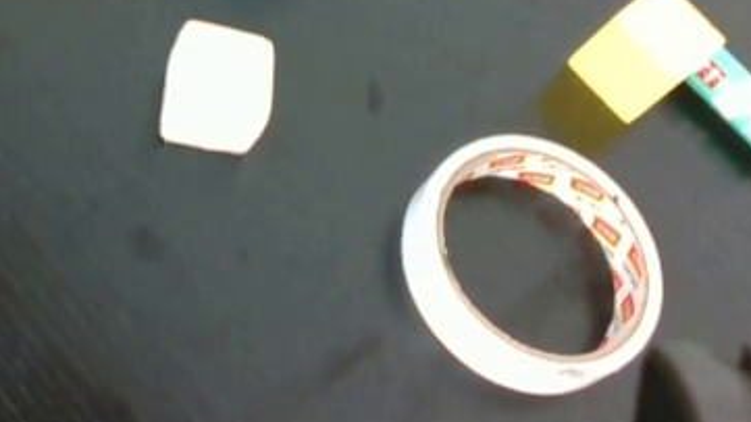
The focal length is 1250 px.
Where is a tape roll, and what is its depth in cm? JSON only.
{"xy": [533, 163], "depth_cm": 48.0}
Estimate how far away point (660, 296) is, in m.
0.46
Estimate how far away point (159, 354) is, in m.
0.42
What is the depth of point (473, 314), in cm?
43.6
